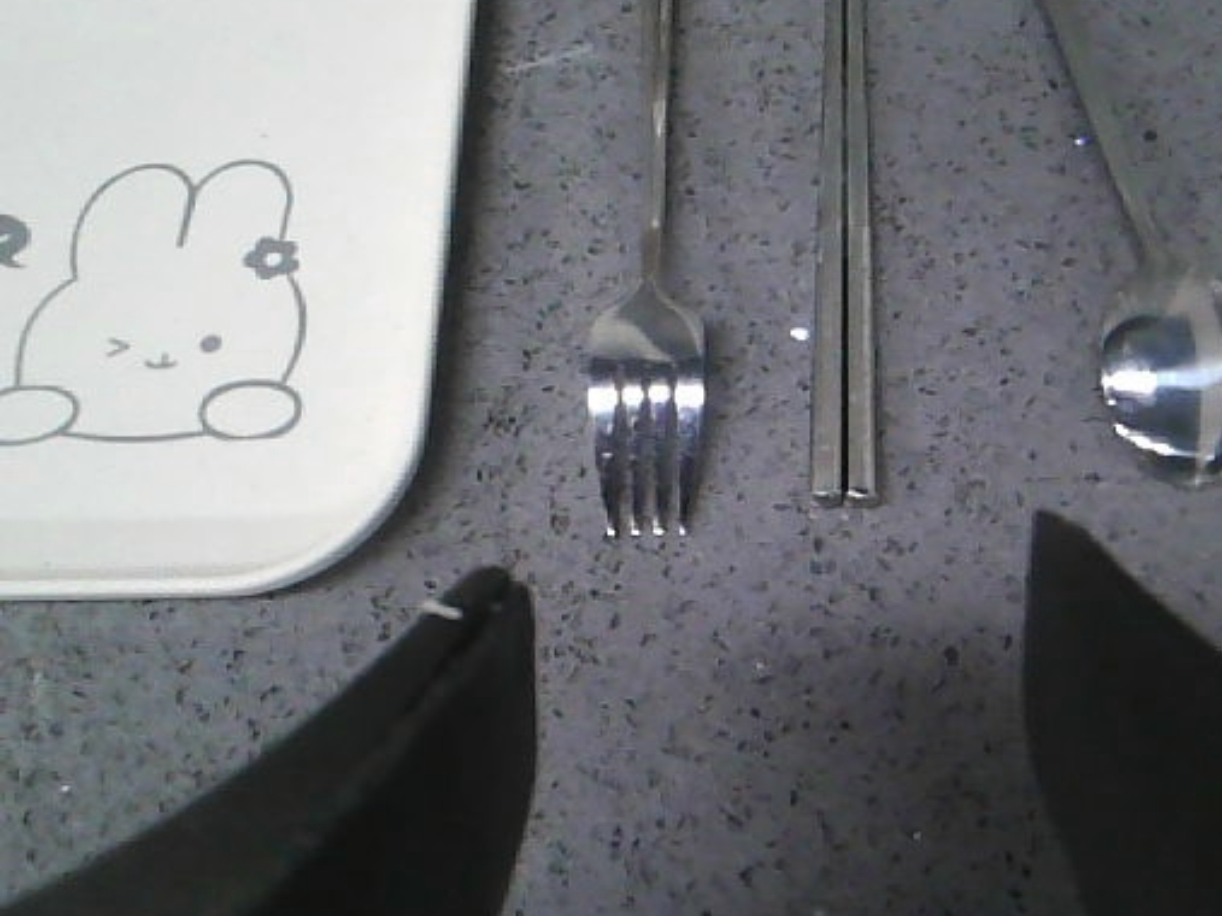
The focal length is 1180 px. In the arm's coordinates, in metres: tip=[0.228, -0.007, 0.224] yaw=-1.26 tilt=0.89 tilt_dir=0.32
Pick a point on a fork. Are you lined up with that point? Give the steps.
Fork: at (644, 338)
Going straight down, the gripper lands at: (806, 820)
Gap right in the picture ≈ -0.032 m
Gap up in the picture ≈ 0.094 m
Picture right, in the arm's axes = (cos(yaw), sin(yaw)) = (cos(-1.26), sin(-1.26)) = (0.306, -0.952)
Picture up, in the arm's axes = (-sin(yaw), cos(yaw)) = (0.952, 0.306)
Move = gap right × picture right + gap up × picture up = -0.032 × (0.306, -0.952) + 0.094 × (0.952, 0.306) = (0.080, 0.059) m
Target = tip + move = (0.228, -0.007) + (0.080, 0.059) = (0.308, 0.052) m
Length of the move = √(0.080² + 0.059²) = 0.099 m
Lined up (within 0.02 m)? 0.099 ≥ 0.02, so no
